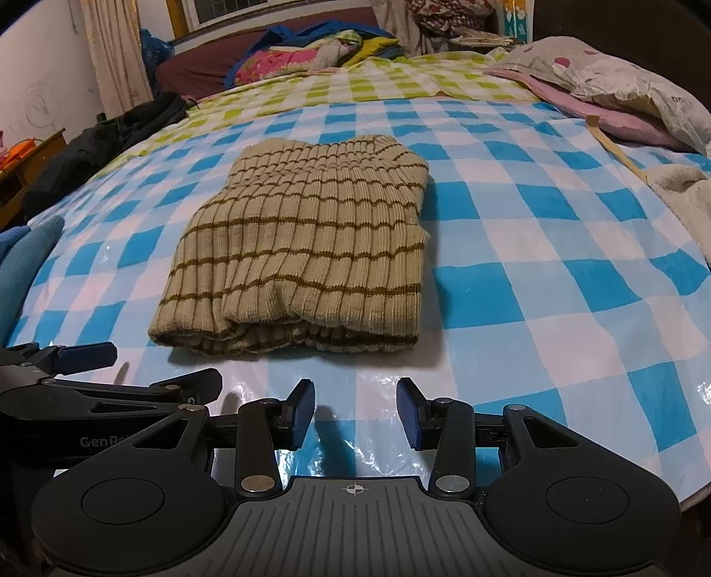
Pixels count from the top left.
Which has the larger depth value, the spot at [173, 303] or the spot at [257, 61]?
That's the spot at [257, 61].
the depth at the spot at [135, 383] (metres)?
Roughly 0.204 m from the viewpoint.
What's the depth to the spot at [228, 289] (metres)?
I'd say 0.196 m.
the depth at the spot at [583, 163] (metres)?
Depth: 0.345 m.
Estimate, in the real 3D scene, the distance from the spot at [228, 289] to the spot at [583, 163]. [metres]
Around 0.456 m, point to point.
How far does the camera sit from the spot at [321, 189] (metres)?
It's about 0.234 m away.
